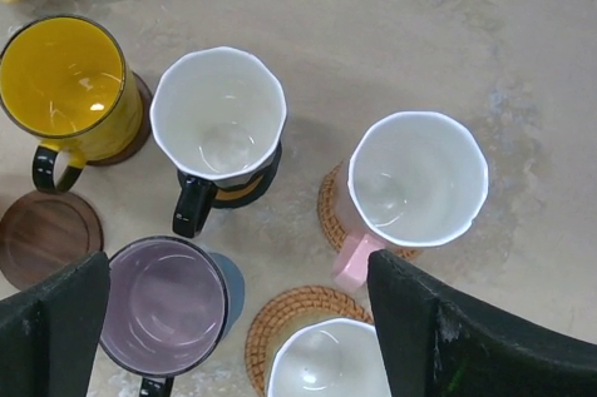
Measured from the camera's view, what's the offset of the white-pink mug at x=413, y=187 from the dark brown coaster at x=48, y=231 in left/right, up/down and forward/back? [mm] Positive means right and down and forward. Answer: (289, -35, -34)
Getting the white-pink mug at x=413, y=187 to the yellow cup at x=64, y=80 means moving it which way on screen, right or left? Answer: left
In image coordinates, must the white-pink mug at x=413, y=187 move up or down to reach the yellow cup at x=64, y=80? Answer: up
